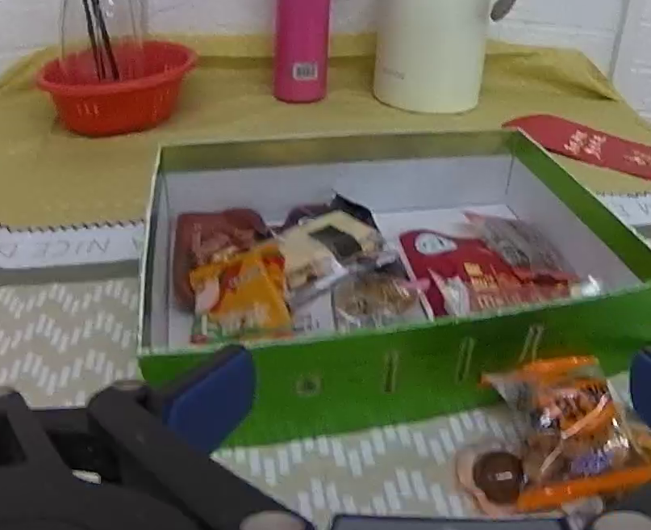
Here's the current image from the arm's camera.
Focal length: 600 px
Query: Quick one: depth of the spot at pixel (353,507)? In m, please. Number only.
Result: 0.257
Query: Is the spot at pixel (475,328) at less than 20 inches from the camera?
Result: yes
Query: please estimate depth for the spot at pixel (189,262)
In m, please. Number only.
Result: 0.384
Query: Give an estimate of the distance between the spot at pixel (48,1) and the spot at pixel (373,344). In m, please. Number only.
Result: 0.639
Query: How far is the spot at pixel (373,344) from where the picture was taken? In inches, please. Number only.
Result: 10.2
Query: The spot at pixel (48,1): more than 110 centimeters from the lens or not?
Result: no
